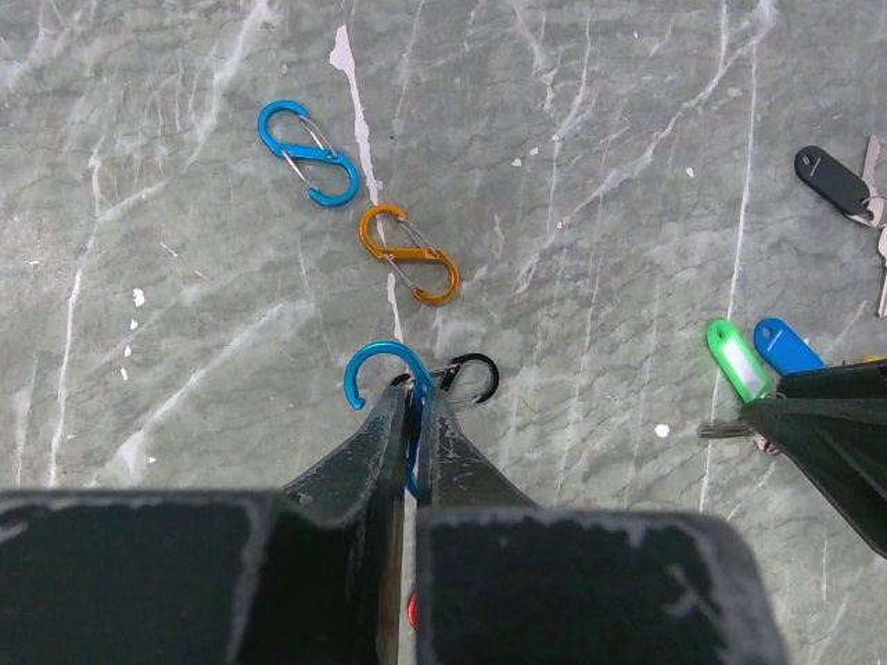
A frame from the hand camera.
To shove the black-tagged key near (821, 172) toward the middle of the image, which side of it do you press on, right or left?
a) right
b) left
a) right
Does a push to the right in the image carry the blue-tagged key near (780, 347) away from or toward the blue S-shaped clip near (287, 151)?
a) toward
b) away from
b) away from
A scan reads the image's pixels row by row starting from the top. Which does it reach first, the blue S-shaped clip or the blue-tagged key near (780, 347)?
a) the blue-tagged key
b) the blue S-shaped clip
b) the blue S-shaped clip
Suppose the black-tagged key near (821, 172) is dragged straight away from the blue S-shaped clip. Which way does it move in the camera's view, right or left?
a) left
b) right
b) right
